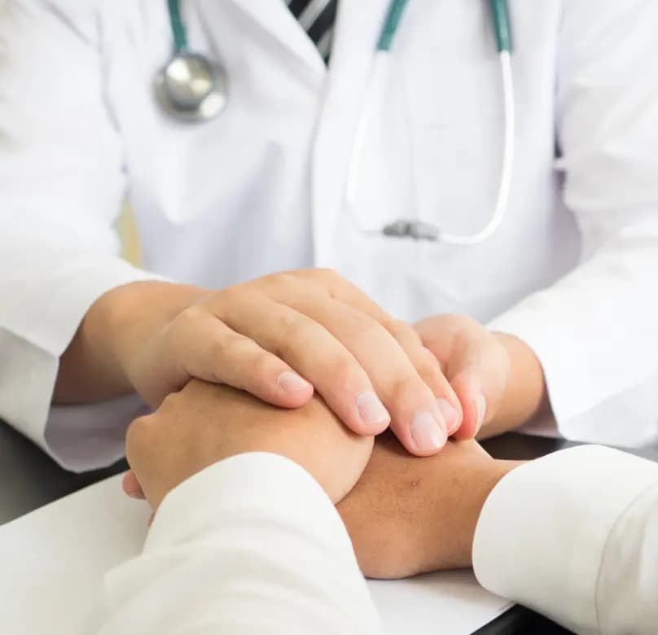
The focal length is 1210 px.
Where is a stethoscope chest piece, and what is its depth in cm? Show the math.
Position in the image: (192, 87)
Edge pixels: (160, 70), (225, 106)
Apparent span = √((225 − 160)² + (106 − 70)²) = 74 px
Physical span ≈ 4.5 cm
Depth = focal length × physical span / apparent span = 1210 × 4.5 / 74 = 73.6 cm
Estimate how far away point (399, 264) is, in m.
0.741
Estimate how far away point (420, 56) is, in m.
0.738
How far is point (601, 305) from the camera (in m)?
0.636
